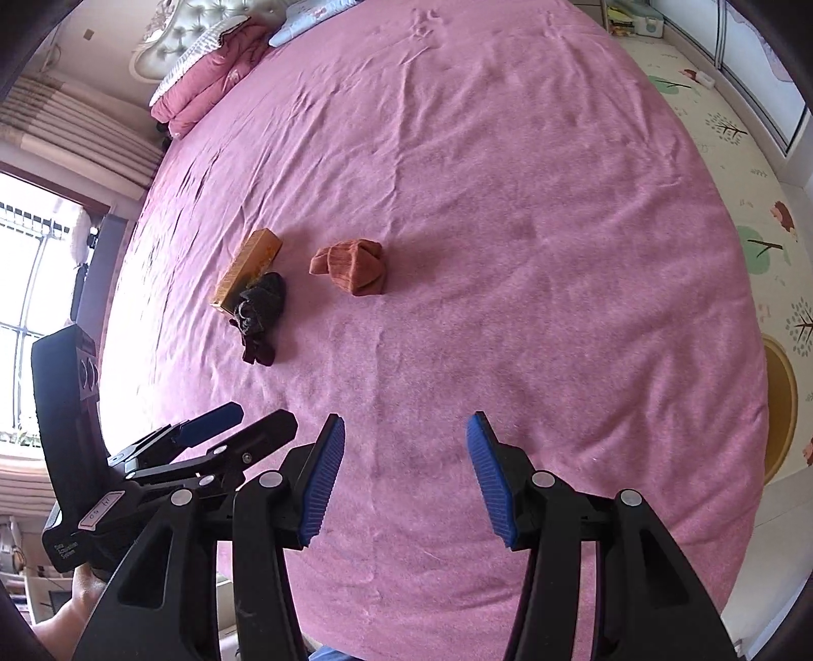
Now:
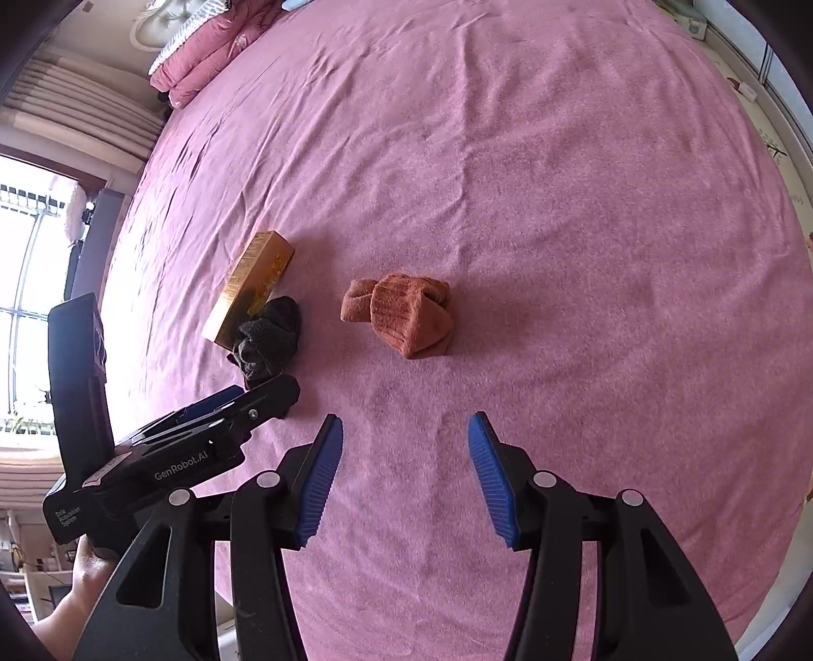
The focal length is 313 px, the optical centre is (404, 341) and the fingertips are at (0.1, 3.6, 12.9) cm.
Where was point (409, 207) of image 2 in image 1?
[360, 202]
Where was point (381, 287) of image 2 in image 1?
[334, 247]
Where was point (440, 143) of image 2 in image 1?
[382, 155]
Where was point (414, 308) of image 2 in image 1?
[354, 256]
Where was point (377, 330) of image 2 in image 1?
[333, 278]
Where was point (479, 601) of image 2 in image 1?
[422, 499]
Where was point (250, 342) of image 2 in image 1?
[247, 302]
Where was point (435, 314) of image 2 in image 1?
[370, 261]
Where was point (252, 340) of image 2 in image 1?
[248, 301]
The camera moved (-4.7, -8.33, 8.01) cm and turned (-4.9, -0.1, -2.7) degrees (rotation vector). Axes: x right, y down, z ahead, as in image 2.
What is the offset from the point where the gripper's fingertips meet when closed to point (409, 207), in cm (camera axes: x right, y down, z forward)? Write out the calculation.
Same point in image 1: (360, 202)
Lens distortion: too large to triangulate
Depth ≈ 24.6 cm
Right of the camera ≈ 0.4 cm
Down from the camera ≈ -11.3 cm
Offset = (right, down, depth) - fingertips = (0.4, -11.3, 24.6) - (0.1, 3.6, 12.9) = (0.3, -14.9, 11.7) cm
Between the fingers? no
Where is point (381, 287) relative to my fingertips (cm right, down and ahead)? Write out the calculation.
Same point in image 1: (334, 247)
Lens distortion: too large to triangulate
Depth ≈ 19.7 cm
Right of the camera = (x - centre x) · depth / focal length = (381 - 404) · 19.7 / 313 = -1.4 cm
Down from the camera = (y - centre y) · depth / focal length = (287 - 341) · 19.7 / 313 = -3.4 cm
Offset = (right, down, depth) - fingertips = (-1.4, -3.4, 19.7) - (0.1, 3.6, 12.9) = (-1.5, -7.0, 6.8) cm
Between the fingers? no
